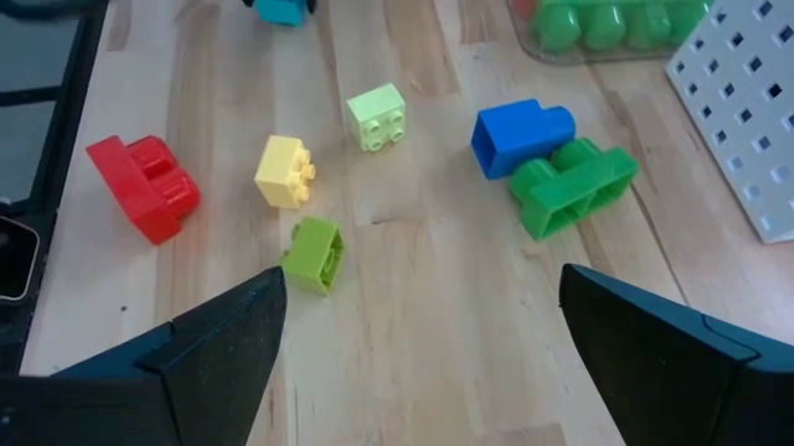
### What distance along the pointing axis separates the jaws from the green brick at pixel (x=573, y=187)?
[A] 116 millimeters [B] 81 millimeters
[A]

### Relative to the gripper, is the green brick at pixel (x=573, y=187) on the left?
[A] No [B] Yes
[A]

